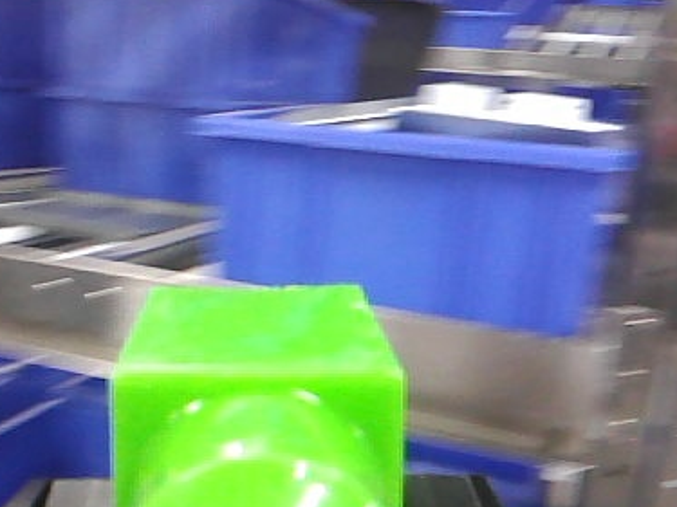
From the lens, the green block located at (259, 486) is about 8 cm away.
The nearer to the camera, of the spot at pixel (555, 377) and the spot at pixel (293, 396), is the spot at pixel (293, 396).
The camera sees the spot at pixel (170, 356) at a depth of 10 cm.
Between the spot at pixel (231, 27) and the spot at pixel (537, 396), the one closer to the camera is the spot at pixel (537, 396).
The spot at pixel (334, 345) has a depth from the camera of 11 cm.
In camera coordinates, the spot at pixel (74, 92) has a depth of 125 cm.
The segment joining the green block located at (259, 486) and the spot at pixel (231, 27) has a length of 113 cm.
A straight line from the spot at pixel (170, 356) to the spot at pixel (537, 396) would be 69 cm long.
